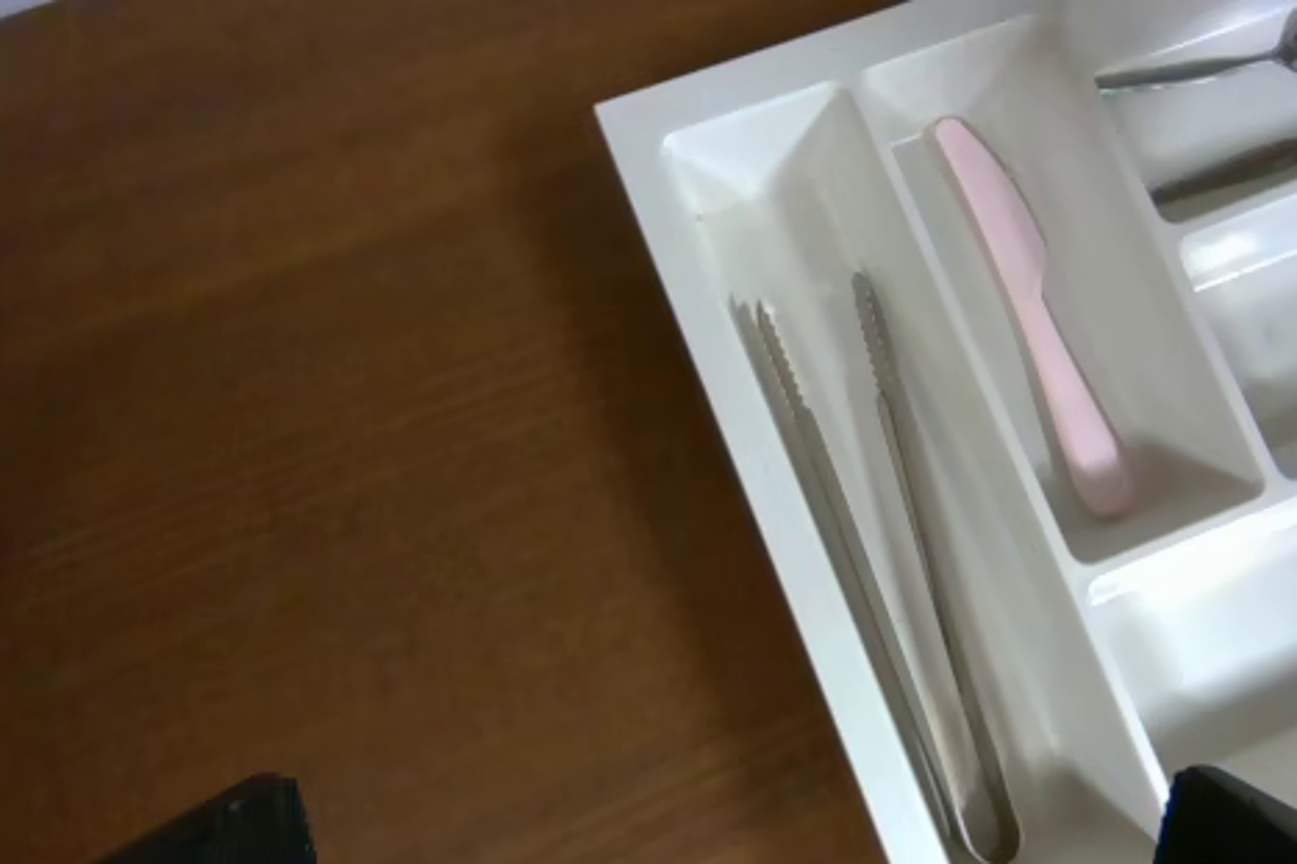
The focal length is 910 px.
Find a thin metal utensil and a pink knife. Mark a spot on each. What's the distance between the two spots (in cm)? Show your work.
Thin metal utensil: at (926, 704), depth ≈ 34.6 cm
Pink knife: at (1092, 457), depth ≈ 35.8 cm
Difference across the image ≈ 11.8 cm
Depth difference = 35.8 - 34.6 = 1.2 cm
Distance = √(difference across the image² + depth difference²) = √(11.8² + 1.2²) = 11.9 cm
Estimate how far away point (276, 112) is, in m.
0.372
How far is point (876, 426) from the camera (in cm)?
36.2
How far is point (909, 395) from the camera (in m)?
0.360
